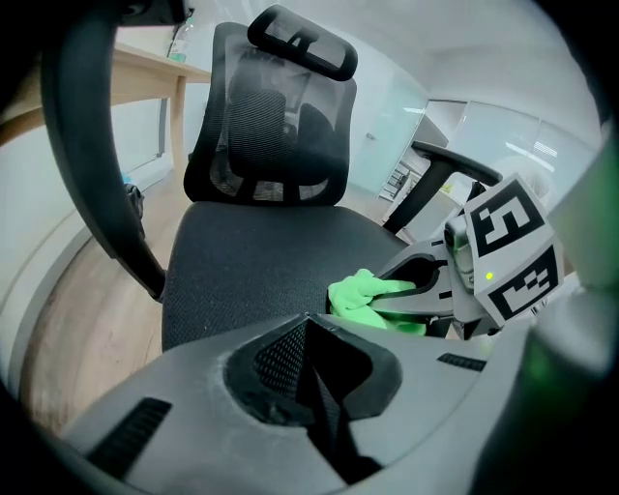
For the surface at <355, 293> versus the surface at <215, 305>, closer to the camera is the surface at <215, 305>.
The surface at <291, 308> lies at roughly 5 inches from the camera.
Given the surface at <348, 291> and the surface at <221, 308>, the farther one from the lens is the surface at <348, 291>.
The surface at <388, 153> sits 94 inches from the camera.
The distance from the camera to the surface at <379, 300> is 6 inches.
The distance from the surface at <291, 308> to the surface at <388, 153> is 131 inches.
